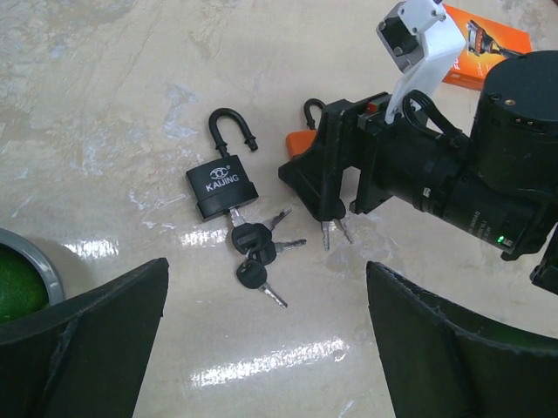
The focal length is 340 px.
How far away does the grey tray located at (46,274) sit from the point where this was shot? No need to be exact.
0.22 meters
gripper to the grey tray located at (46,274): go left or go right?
left
